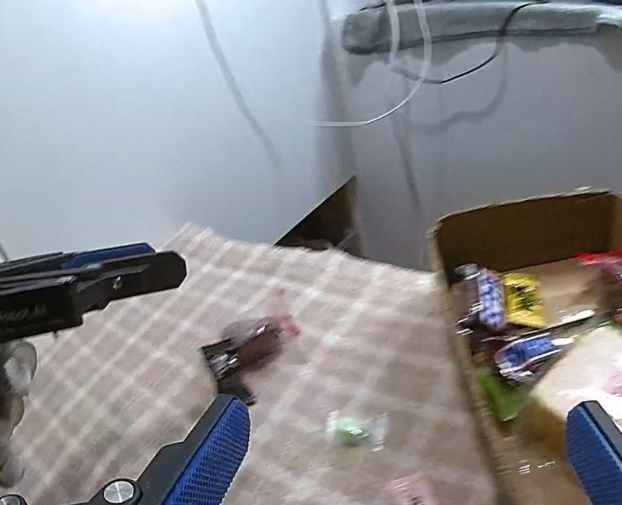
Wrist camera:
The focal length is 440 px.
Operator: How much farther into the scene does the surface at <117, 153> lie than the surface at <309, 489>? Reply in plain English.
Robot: The additional distance from the camera to the surface at <117, 153>, beyond the surface at <309, 489>, is 10.0 inches.
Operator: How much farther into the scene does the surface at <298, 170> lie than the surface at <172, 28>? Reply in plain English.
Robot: The additional distance from the camera to the surface at <298, 170>, beyond the surface at <172, 28>, is 9.7 inches.
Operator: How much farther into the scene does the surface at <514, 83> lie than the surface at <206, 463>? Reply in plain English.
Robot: The additional distance from the camera to the surface at <514, 83>, beyond the surface at <206, 463>, is 19.1 inches.
